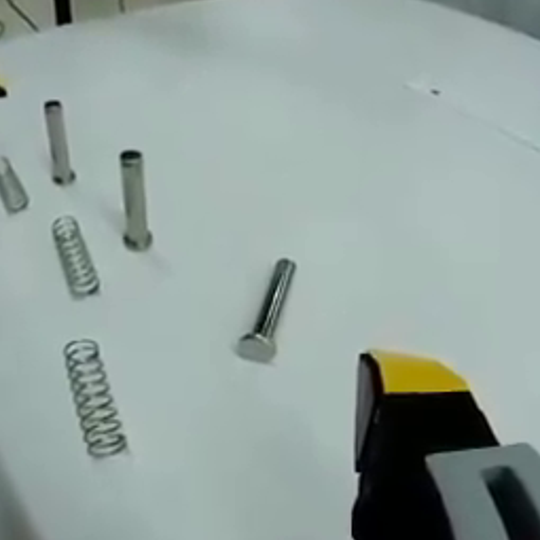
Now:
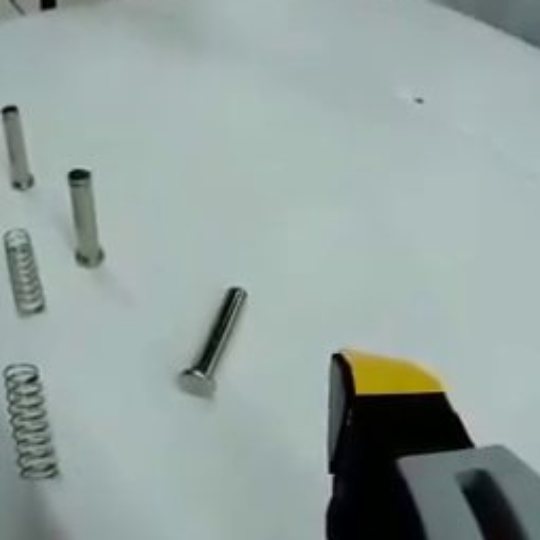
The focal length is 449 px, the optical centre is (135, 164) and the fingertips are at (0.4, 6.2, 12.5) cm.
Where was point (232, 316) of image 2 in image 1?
[284, 285]
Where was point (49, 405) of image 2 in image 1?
[109, 381]
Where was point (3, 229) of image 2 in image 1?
[50, 218]
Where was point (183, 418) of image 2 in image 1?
[242, 386]
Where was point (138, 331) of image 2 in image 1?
[193, 305]
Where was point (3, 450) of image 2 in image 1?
[68, 425]
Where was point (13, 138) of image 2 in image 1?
[56, 133]
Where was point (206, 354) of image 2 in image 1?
[262, 321]
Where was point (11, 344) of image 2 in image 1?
[66, 324]
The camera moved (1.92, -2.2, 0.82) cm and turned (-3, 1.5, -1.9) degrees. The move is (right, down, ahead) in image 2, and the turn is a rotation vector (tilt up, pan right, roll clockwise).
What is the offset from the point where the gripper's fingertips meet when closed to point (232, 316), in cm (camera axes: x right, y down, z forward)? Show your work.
Same point in image 1: (284, 285)
Lens distortion: noticeable, but triangulation still works here
With the camera's turn undone = (284, 285) rotated by (3, -1.5, 1.9) degrees = (266, 264)
Parallax in y = 264 - 316 = -52 px
Pixels from centre = 264 - 164 = 100 px
Depth = (focal length · move down - pixels from centre · move ahead) / parallax = (449 · (-2.2) - 100 · 0.82) / (-52) = (-987.8 - 82) / (-52) = -1069.8 / (-52) = 20.6 cm
Right of the camera ≈ 4.7 cm
Down from the camera ≈ 7.4 cm
Offset = (right, down, depth) - fingertips = (4.7, 7.4, 20.6) - (0.4, 6.2, 12.5) = (4.3, 1.2, 8.1) cm
If I closed now, would that point be between the fingertips? no
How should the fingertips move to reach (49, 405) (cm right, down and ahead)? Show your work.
Same point in image 1: (109, 381)
Lens distortion: too large to triangulate
Depth ≈ 17.4 cm
Right of the camera ≈ -3.7 cm
Down from the camera ≈ 10.5 cm
Offset = (right, down, depth) - fingertips = (-3.7, 10.5, 17.4) - (0.4, 6.2, 12.5) = (-4.1, 4.3, 4.9) cm
If I closed now, would that point be between the fingertips? no
